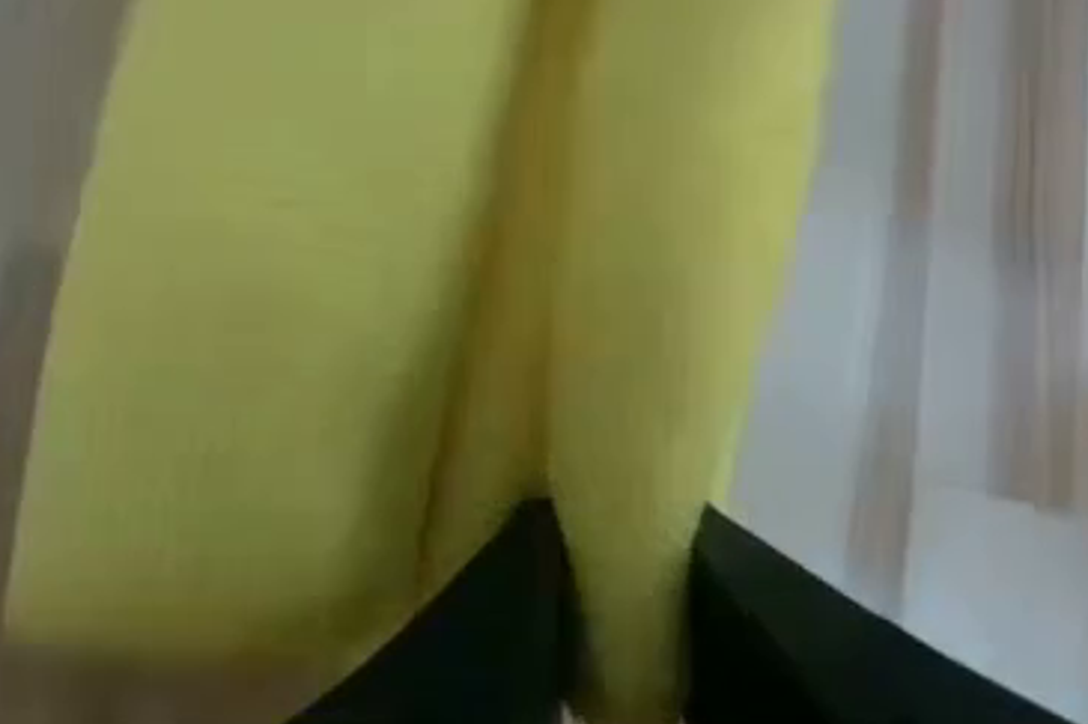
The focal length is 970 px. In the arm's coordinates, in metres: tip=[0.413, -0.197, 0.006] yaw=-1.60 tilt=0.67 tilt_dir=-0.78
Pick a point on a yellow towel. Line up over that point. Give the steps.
Yellow towel: pixel (439, 207)
Going straight down, the gripper lands at: (552, 543)
Gap right in the image ≈ -0.020 m
Gap up in the image ≈ 0.037 m
Image right, in the arm's axes = (cos(yaw), sin(yaw)) = (cos(-1.60), sin(-1.60)) = (-0.029, -1.000)
Image up, in the arm's axes = (-sin(yaw), cos(yaw)) = (1.000, -0.029)
Move = gap right × image right + gap up × image up = -0.020 × (-0.029, -1.000) + 0.037 × (1.000, -0.029) = (0.038, 0.019) m
New position = tip + move = (0.413, -0.197) + (0.038, 0.019) = (0.451, -0.178) m
Length of the move = √(0.038² + 0.019²) = 0.042 m
Already lined up (within 0.02 m)? 0.042 ≥ 0.02, so no
